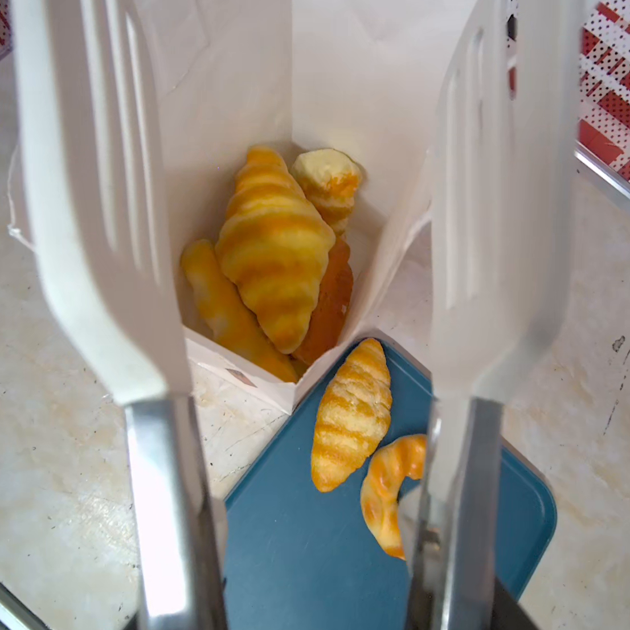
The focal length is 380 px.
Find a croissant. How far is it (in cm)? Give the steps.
Pixel: (275, 242)
Endpoints: (220, 234), (326, 265)
Size in the image = sqrt((326 - 220)^2 + (265 - 234)^2) = 110 px
Real size ≈ 7.4 cm
Depth = focal length * real size / size in the image = 380 * 7.4 / 110 = 25.6 cm
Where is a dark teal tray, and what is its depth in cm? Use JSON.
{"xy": [316, 589], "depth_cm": 35.3}
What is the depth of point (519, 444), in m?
0.405
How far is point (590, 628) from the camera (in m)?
0.378
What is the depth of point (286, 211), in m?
0.252
